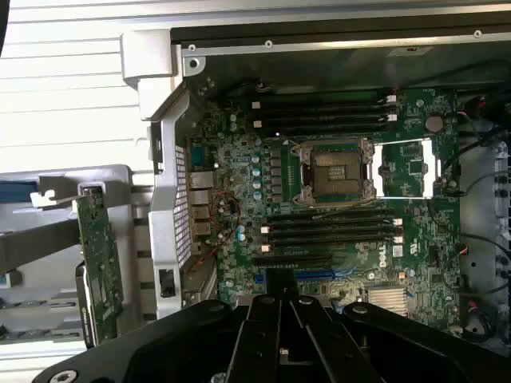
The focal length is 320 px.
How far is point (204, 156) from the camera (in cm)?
35.2
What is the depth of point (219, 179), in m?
0.357
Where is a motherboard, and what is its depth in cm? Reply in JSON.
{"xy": [316, 183], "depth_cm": 35.5}
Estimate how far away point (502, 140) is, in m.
0.361
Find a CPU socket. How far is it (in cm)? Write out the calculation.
Pixel: (332, 163)
Edges: (300, 174), (366, 171)
Size in the image = sqrt((366 - 300)**2 + (174 - 171)**2) = 66 px
True size ~ 7.5 cm
Distance from the camera = focal length * true size / size in the image = 320 * 7.5 / 66 = 36.4 cm
